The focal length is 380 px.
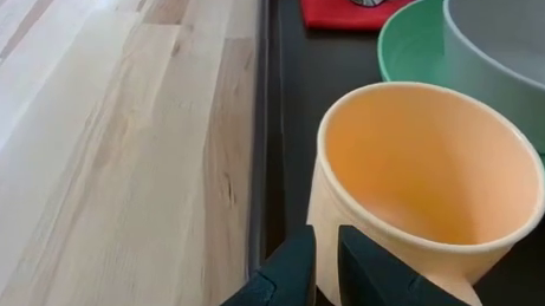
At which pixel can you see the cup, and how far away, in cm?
(423, 188), 19.2 cm

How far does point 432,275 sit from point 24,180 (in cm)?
24.7

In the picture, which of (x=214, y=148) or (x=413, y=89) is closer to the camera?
(x=413, y=89)

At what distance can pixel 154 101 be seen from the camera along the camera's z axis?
306 mm

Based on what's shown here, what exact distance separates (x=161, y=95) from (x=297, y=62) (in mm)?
120

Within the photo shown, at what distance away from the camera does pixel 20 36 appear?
1.205 ft

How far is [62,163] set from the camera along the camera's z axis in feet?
0.85

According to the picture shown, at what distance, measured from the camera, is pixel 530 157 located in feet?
0.47

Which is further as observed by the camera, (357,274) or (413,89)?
(413,89)

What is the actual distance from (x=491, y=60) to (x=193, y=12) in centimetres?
29.4

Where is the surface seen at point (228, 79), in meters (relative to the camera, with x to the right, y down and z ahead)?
(-0.036, -0.061, 0.327)

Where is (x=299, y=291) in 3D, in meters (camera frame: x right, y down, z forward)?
(0.005, 0.025, 0.067)

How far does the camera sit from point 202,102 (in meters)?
0.31

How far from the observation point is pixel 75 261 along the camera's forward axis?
21.0cm

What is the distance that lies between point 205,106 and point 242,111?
0.097 feet

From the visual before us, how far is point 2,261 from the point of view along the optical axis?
21.0 centimetres

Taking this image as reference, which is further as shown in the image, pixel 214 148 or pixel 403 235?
pixel 214 148

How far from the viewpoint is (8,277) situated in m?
0.20
